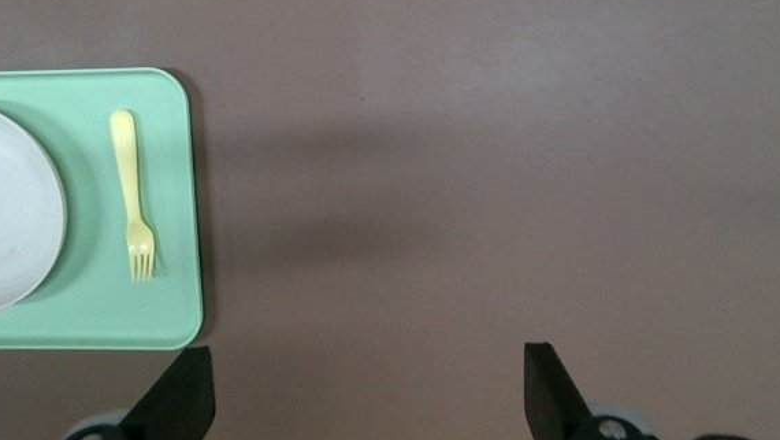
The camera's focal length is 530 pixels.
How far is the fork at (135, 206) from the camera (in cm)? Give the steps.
Real size ~ 16.0 cm
Edge pixels: (122, 110), (146, 279)
Size in the image = sqrt((146 - 122)**2 + (279 - 110)**2) = 171 px
Depth = focal length * real size / size in the image = 530 * 16.0 / 171 = 49.6 cm
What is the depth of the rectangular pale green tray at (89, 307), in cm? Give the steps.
Real size ~ 26.8 cm
Edge pixels: (82, 70), (82, 347)
Size in the image = 347 - 70 = 277 px
Depth = focal length * real size / size in the image = 530 * 26.8 / 277 = 51.3 cm
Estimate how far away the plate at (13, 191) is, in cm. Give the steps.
Real size ~ 17.4 cm
Edge pixels: (14, 122), (14, 302)
Size in the image = 302 - 122 = 180 px
Depth = focal length * real size / size in the image = 530 * 17.4 / 180 = 51.2 cm
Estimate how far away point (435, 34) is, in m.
0.463
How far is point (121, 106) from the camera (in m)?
0.487
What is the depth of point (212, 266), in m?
0.499
